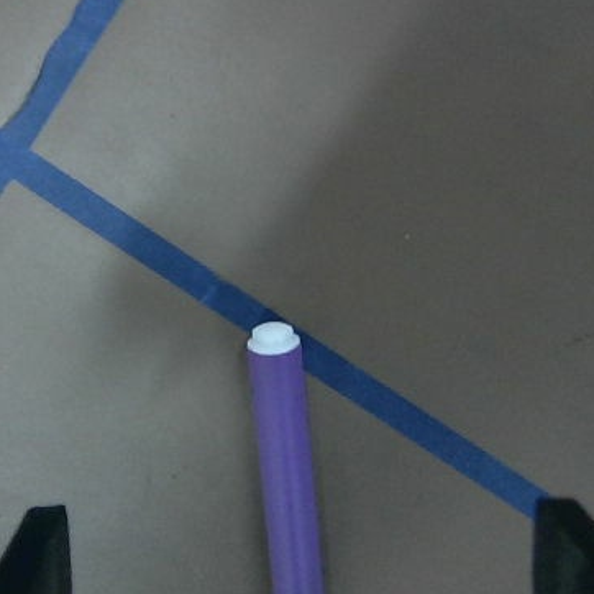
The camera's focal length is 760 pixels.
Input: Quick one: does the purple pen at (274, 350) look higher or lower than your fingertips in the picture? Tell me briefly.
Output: In the picture, the purple pen at (274, 350) appears higher than the fingertips.
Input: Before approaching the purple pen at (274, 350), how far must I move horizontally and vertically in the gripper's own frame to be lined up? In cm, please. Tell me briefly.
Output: Move 0.2 cm left and 2.2 cm up.
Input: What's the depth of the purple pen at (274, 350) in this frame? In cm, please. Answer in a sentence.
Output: The picture puts the purple pen at (274, 350) at a depth of 21.5 cm.
